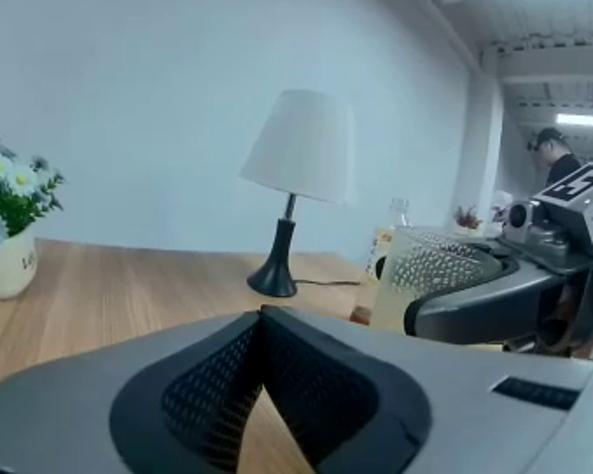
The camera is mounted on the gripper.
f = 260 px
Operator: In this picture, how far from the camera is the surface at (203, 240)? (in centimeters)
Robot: 112.4 centimeters
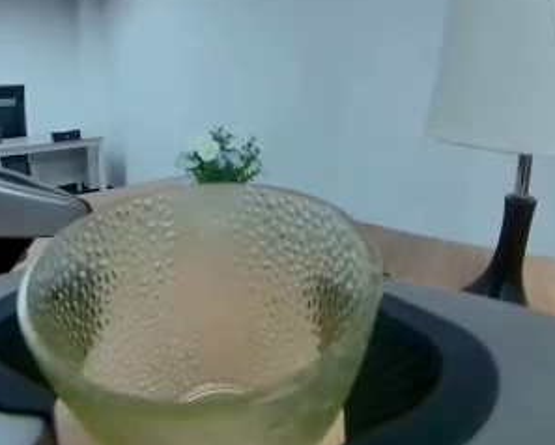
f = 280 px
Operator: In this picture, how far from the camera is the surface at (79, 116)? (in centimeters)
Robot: 244.4 centimeters
